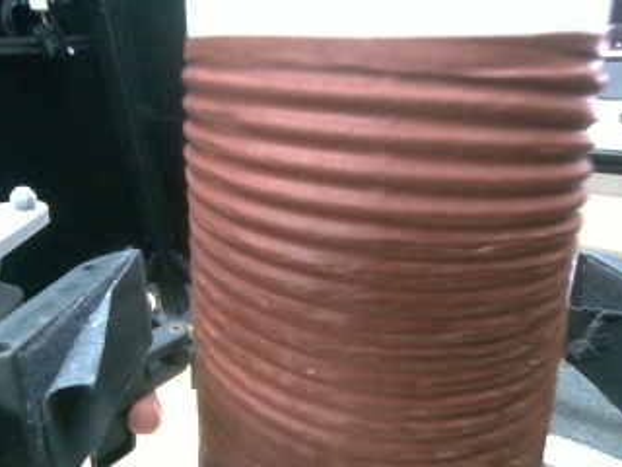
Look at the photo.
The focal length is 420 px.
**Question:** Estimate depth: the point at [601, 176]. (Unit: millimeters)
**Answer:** 1216

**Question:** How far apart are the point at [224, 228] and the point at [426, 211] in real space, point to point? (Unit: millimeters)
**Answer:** 28

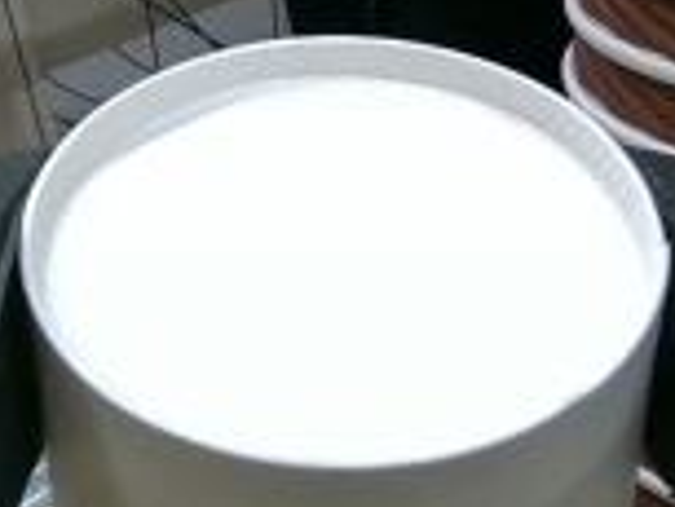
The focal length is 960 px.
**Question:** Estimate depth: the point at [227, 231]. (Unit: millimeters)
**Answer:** 86

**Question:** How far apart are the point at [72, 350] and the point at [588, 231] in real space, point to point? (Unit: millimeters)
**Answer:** 45

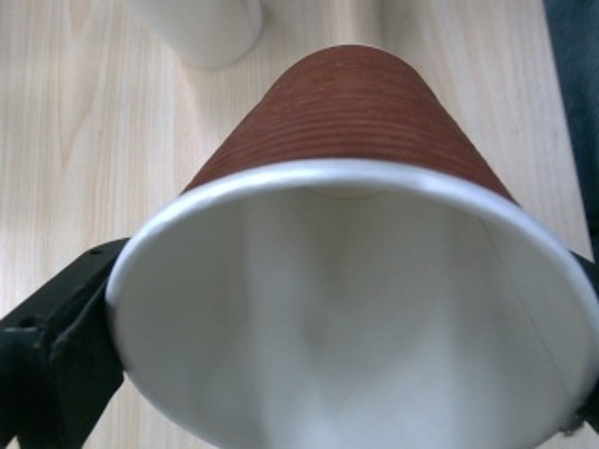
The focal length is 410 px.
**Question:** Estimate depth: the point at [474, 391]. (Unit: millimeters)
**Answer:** 76

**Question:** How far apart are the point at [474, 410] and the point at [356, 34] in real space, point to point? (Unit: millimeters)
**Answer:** 189

